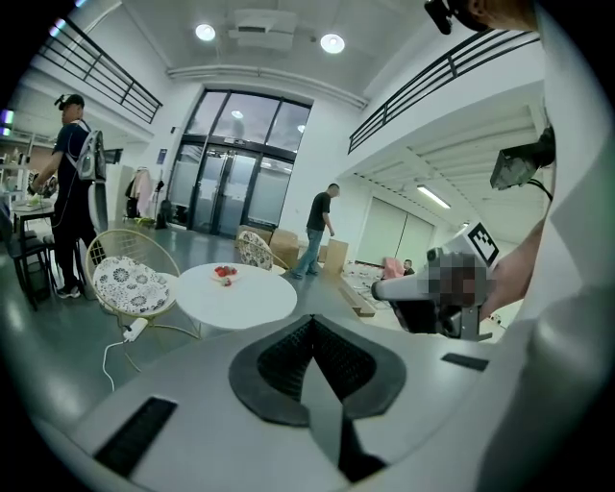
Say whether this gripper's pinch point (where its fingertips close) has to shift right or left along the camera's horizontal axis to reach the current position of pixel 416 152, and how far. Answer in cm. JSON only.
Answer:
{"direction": "right", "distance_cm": 173.4}

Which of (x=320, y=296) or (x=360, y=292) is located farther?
(x=360, y=292)

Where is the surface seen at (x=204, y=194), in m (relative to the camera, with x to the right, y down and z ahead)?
(-2.962, -1.464, 3.401)

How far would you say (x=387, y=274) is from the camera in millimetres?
4308

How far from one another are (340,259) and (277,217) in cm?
203.8

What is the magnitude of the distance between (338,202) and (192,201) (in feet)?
13.414

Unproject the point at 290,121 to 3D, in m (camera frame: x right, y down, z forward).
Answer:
(-0.554, -3.518, 3.308)

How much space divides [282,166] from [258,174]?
0.698 m

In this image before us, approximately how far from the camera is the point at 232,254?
9.614 ft

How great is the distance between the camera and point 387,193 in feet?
13.207

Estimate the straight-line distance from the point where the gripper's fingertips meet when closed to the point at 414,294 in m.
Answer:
0.122

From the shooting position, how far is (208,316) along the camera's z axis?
1.111ft

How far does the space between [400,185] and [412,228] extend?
192.0cm

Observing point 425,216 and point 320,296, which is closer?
point 320,296

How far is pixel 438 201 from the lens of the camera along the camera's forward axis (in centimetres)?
247.9

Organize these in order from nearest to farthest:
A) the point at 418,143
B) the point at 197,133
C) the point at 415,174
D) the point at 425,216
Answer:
the point at 418,143
the point at 415,174
the point at 197,133
the point at 425,216

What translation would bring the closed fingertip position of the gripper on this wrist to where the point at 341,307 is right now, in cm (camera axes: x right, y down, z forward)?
(43.0, 80.7, 182.3)

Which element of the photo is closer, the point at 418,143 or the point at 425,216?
the point at 418,143

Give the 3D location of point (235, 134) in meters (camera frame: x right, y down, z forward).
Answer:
(-2.044, -3.105, 3.138)

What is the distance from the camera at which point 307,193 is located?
3.610m

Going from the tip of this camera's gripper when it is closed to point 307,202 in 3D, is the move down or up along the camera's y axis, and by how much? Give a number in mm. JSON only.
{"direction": "up", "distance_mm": 1209}

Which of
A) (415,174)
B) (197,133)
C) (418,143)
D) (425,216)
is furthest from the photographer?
(425,216)

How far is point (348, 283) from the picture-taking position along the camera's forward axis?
124.61 inches

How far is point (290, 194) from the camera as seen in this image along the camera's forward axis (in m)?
3.555

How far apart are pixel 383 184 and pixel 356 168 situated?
4.438 ft

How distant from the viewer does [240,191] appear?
357.7 centimetres

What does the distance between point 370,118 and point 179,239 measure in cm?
508.5
